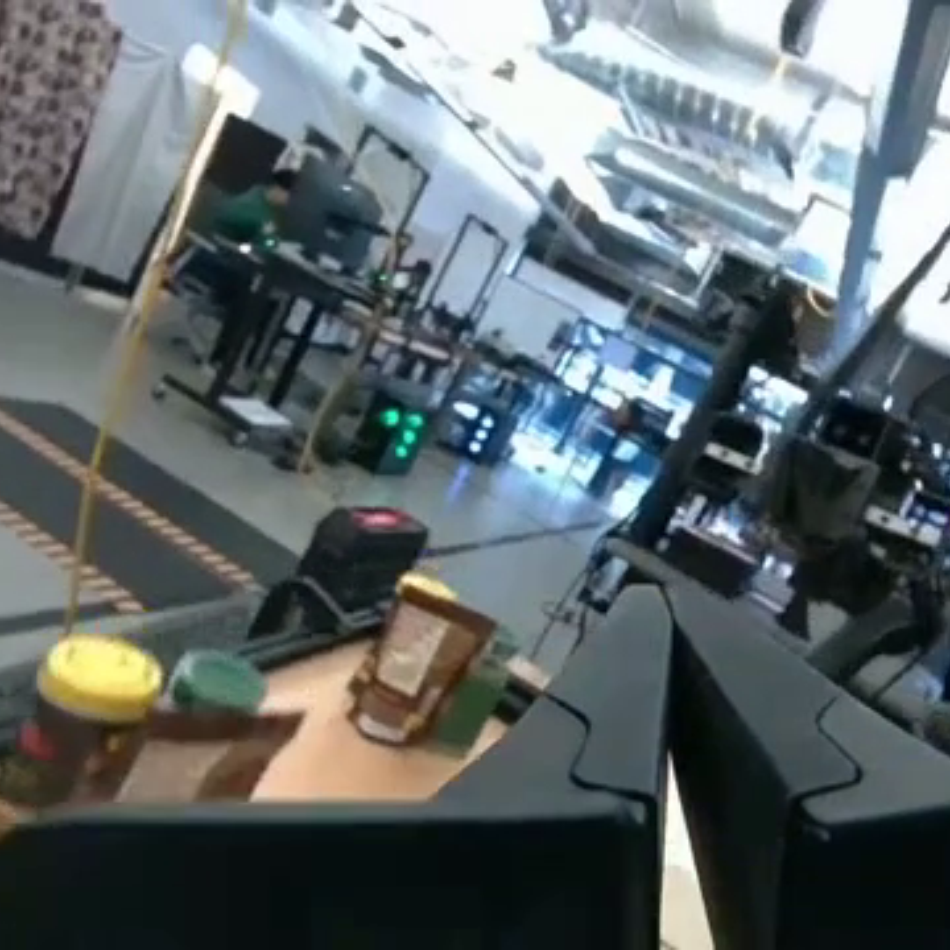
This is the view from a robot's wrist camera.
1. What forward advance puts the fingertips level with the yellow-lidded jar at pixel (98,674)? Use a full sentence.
Along the tool axis, the yellow-lidded jar at pixel (98,674) sits beyond the tool tip by 225 millimeters.
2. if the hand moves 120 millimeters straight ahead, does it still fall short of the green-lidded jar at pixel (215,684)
Yes.
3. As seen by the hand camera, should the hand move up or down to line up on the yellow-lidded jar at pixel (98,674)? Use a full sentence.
To point right at the yellow-lidded jar at pixel (98,674), the image-frame shift for the gripper is down.
